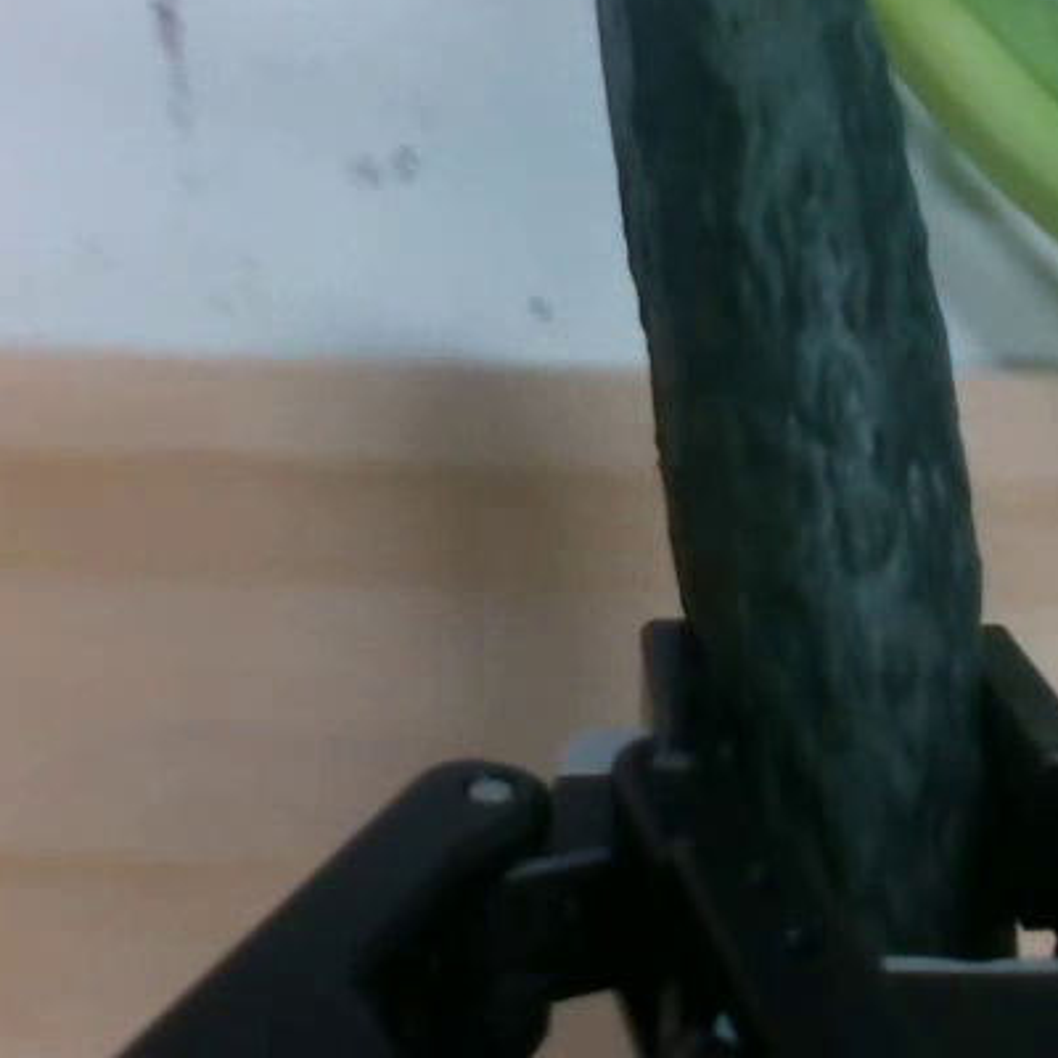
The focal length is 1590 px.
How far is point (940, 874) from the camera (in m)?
0.144
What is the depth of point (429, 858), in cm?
12.2
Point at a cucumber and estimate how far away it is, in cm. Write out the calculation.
Location: (813, 464)
Edges: (650, 395), (949, 350)
Size in pixels = sqrt((949 - 650)^2 + (395 - 350)^2) = 302 px
Real size: about 2.9 cm
Distance = focal length * real size / size in pixels = 1590 * 2.9 / 302 = 15.3 cm
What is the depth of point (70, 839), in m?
0.271
